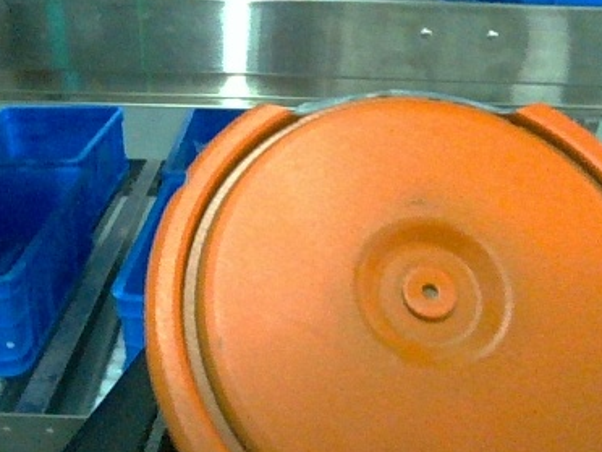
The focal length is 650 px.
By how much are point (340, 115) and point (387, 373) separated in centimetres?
2.7

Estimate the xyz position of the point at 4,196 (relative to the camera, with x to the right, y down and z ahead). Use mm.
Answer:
(-568, -55, 1208)

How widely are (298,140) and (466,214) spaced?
0.063 ft

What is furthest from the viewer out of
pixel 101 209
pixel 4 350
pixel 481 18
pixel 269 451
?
pixel 101 209

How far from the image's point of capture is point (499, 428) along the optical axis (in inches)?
2.70

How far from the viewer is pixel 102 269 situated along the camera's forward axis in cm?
115.5

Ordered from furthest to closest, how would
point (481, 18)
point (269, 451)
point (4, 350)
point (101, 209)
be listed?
point (101, 209), point (4, 350), point (481, 18), point (269, 451)

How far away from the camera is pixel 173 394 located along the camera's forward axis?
0.07 metres

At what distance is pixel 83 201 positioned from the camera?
1.18 m

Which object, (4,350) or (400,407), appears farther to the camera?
(4,350)

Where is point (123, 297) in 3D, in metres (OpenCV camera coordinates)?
(-0.225, 0.090, 0.821)

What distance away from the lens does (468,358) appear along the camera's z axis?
0.226ft

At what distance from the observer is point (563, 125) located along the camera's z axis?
0.07 metres

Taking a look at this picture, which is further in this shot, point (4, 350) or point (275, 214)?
point (4, 350)

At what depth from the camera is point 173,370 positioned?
0.218ft

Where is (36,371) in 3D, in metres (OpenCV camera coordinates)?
(-0.367, 0.202, 0.893)

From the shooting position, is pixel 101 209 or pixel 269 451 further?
pixel 101 209

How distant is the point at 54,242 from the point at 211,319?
40.23 inches

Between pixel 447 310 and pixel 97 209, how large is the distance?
1360 millimetres

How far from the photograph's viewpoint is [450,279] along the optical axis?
68mm

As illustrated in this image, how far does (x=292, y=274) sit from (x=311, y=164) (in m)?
0.01

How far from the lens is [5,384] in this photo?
923 mm

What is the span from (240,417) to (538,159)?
4.1cm
